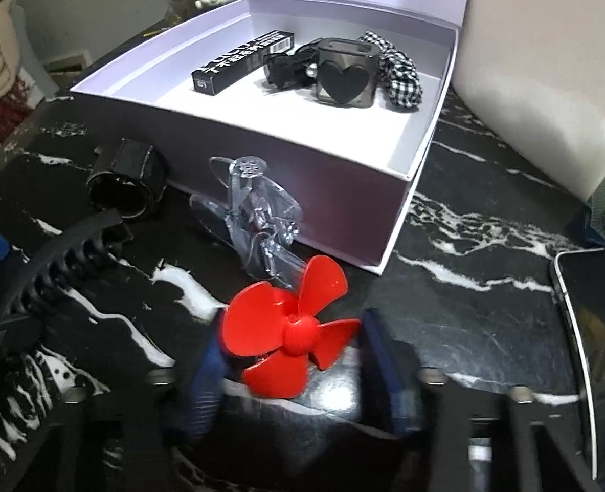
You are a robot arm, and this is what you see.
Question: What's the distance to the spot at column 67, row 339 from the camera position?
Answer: 12.1 cm

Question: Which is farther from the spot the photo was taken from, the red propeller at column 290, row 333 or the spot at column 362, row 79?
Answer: The spot at column 362, row 79

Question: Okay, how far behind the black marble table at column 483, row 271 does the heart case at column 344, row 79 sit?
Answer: 5.1 cm

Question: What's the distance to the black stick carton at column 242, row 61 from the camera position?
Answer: 23.0 cm

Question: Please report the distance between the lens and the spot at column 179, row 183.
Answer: 16.9 cm

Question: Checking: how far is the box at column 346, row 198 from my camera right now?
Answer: 11.5 cm

